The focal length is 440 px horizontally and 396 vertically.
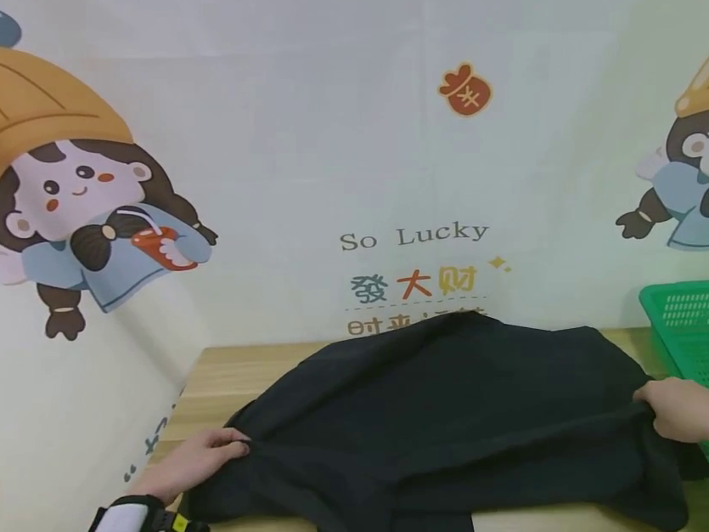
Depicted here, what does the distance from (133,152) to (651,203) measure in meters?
0.665

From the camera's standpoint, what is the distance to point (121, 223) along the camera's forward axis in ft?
2.151

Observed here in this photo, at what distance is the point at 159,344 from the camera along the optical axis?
0.731 metres

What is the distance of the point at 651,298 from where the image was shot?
57.1 centimetres

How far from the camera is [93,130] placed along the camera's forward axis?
0.569 meters

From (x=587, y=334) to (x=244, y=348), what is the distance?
591 millimetres

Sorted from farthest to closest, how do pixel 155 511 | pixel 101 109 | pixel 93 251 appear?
pixel 93 251 > pixel 101 109 > pixel 155 511

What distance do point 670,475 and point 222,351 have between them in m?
0.698

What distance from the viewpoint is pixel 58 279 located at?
582 millimetres

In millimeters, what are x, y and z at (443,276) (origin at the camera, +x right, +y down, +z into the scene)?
(144, 20, 690)

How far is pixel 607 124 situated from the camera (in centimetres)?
49.9

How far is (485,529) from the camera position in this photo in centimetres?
47.1

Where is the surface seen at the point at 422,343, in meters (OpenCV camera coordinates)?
(0.110, 0.139, 0.689)

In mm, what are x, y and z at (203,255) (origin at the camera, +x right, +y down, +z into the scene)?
(-216, -16, 688)

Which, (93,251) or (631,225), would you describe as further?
(93,251)

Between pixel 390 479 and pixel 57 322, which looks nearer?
pixel 390 479

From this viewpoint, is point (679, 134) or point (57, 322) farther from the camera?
point (57, 322)

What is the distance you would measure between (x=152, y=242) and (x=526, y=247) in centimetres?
53.9

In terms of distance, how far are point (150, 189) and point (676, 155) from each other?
67.0 cm

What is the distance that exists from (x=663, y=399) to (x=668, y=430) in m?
0.034

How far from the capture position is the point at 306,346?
0.809 meters

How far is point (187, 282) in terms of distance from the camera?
2.391 feet

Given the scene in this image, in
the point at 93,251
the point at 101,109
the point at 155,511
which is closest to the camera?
the point at 155,511
